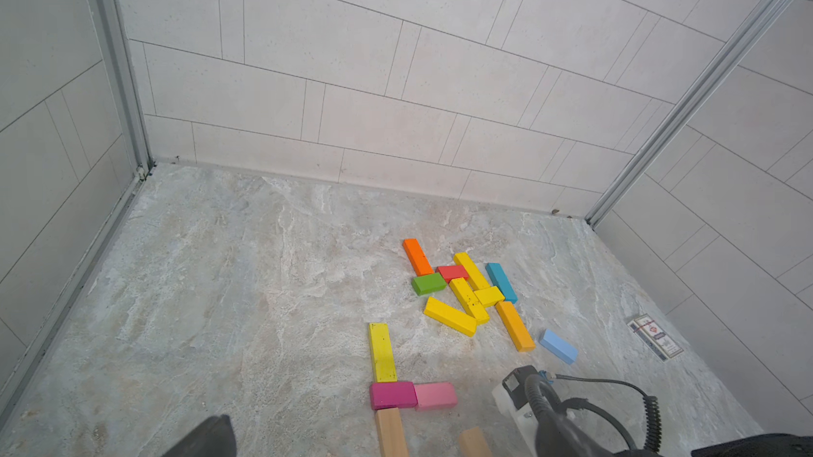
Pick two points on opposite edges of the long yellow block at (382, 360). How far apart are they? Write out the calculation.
Real size ≈ 8.0 cm
Opposite edges: (376, 323), (386, 382)
Size in pixels = √((386 − 376)² + (382 − 323)²) = 60 px
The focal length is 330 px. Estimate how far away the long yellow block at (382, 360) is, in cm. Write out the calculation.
Distance = focal length × real size / size in pixels = 330 × 8.0 / 60 = 44.0 cm
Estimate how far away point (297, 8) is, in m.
0.534
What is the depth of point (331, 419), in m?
0.392
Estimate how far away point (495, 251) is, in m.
0.705
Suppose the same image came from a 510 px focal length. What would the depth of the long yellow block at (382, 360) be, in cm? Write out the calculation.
Distance = focal length × real size / size in pixels = 510 × 8.0 / 60 = 68.0 cm
